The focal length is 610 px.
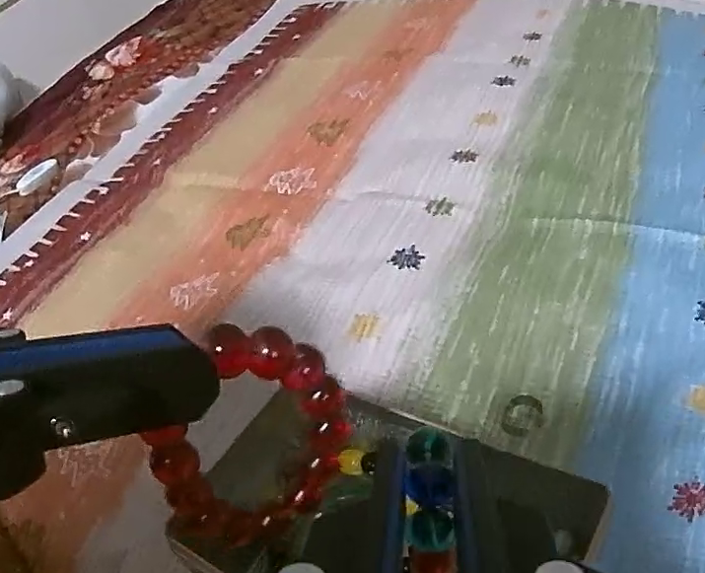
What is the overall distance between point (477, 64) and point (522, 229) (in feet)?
0.825

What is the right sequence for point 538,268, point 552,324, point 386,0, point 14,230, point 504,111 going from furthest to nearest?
point 386,0
point 14,230
point 504,111
point 538,268
point 552,324

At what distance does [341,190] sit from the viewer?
1.494 feet

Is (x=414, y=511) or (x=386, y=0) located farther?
(x=386, y=0)

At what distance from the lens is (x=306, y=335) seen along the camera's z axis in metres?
0.357

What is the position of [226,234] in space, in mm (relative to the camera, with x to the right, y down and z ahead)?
(-96, -40, 452)

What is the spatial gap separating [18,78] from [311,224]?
0.709m

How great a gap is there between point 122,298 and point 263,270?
0.364ft

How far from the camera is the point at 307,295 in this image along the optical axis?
0.382 metres

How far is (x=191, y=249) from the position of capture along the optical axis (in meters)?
0.449

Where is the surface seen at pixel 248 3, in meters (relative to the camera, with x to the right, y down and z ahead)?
(-0.169, -0.432, 0.852)

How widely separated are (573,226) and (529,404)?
0.459ft

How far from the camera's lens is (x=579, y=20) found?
0.589 metres

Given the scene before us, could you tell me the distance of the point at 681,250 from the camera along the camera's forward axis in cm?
33.5

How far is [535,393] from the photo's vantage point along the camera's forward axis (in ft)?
0.968

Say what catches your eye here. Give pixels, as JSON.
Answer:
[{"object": "multicoloured bead bracelet", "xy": [430, 518]}]

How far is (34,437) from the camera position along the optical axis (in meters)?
0.100

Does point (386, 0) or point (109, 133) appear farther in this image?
point (386, 0)
